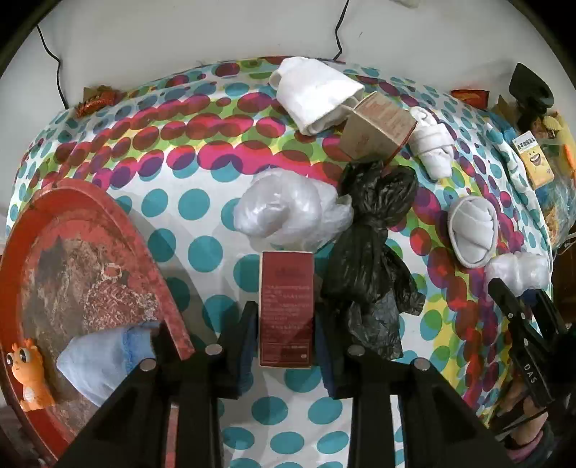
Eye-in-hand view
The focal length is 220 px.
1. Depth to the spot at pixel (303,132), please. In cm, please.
15 cm
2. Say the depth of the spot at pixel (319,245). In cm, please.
12 cm
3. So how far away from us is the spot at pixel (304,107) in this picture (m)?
0.14 m
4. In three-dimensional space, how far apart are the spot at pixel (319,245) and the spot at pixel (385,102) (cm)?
12 cm
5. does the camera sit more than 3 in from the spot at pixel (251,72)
yes
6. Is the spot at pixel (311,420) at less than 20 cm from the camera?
yes
